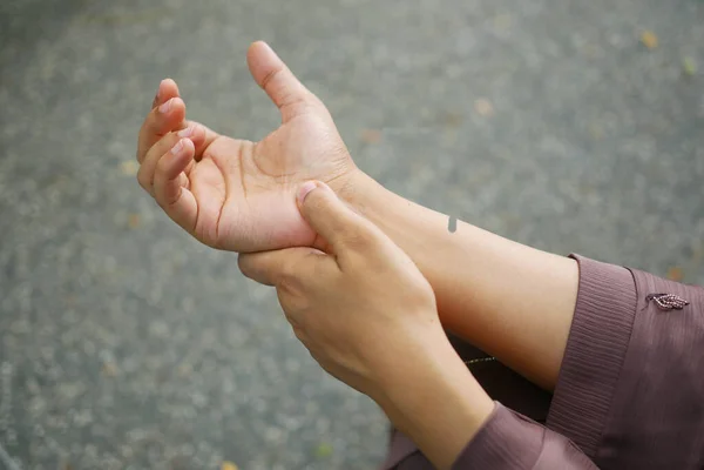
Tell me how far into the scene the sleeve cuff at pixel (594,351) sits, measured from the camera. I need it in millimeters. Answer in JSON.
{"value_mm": 678}

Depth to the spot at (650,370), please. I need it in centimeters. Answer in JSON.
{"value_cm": 67}

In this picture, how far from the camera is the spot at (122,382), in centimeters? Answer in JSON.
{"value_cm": 96}

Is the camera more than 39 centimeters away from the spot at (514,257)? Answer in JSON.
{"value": true}

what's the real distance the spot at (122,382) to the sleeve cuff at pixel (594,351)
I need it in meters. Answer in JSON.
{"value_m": 0.47}

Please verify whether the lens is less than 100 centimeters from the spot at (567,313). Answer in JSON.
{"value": true}

